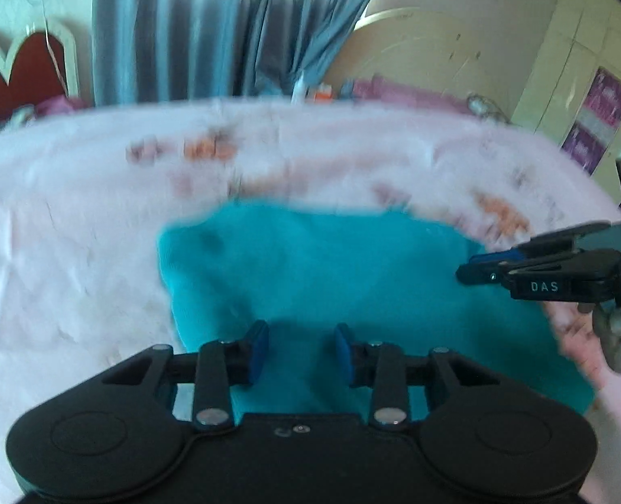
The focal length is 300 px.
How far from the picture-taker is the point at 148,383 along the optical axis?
0.07 metres

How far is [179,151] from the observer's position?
265 millimetres

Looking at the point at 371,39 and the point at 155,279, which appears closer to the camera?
the point at 155,279

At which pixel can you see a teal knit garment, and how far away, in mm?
(330, 276), 190 mm

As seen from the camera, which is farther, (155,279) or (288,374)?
(155,279)

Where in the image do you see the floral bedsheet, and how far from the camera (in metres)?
(67, 228), 0.180 metres

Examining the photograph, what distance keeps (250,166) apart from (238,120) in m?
0.11

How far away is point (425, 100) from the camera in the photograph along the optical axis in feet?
5.31

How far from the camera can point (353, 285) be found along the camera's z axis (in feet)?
0.62

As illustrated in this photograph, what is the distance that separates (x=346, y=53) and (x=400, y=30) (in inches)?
15.24

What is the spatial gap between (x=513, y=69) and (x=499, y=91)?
0.28 metres

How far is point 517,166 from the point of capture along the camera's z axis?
515 millimetres

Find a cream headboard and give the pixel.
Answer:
(431, 54)

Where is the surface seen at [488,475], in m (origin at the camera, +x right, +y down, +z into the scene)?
(0.034, 0.042, 0.038)

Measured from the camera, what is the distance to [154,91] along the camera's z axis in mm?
1120

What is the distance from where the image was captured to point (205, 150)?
0.28m

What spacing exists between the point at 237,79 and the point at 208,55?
0.20 metres

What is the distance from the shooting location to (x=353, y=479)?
4.3 centimetres

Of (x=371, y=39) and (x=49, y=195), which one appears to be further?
(x=371, y=39)

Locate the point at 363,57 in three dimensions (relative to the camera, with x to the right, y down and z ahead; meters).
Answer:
(0.306, -1.094, 1.423)
